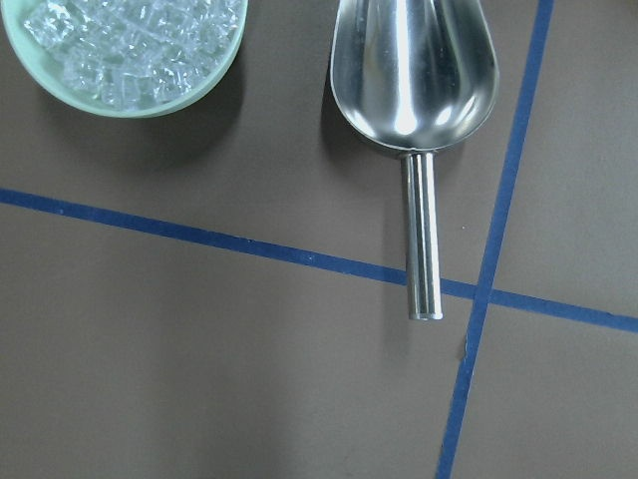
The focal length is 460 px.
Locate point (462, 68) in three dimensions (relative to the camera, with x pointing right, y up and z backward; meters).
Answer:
(0.084, 0.100, -0.273)

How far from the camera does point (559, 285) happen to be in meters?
0.310

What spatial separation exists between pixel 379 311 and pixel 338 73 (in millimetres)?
154

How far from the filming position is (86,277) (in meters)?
0.309

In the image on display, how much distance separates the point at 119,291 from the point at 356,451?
7.58 inches

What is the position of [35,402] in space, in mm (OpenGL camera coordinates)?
(-193, -111, -311)

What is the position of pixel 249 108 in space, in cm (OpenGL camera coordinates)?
(-4.7, 8.6, -30.7)

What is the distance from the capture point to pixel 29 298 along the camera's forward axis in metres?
0.309

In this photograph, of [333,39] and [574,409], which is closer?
[333,39]

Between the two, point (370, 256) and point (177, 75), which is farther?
point (370, 256)

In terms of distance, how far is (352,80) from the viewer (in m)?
0.275

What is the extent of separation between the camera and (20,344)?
0.310 meters

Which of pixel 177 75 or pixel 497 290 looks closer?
pixel 177 75

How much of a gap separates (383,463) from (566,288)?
171mm

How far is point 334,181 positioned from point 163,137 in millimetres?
117

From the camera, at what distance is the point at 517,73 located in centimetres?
30.8

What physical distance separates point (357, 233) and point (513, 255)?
106mm

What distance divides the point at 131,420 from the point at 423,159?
0.839ft

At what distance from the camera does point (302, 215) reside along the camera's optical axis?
1.012 ft

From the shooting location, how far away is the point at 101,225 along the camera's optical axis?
0.309 metres

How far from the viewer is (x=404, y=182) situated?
0.881 ft
